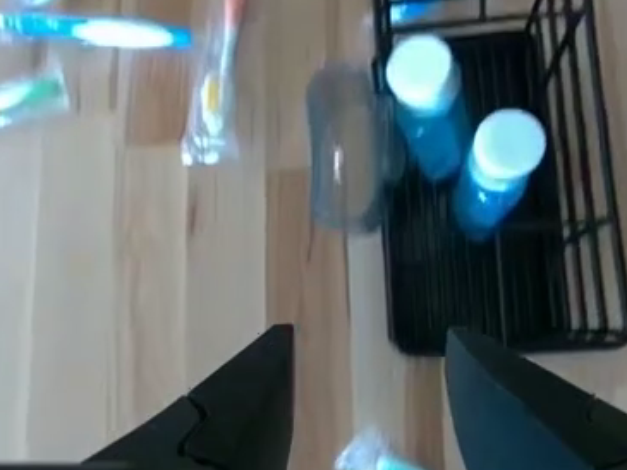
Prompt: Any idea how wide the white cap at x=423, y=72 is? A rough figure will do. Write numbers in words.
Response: one inch

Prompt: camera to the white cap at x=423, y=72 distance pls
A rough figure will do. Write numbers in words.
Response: seven inches

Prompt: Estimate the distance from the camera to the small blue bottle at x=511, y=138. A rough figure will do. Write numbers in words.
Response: seven inches

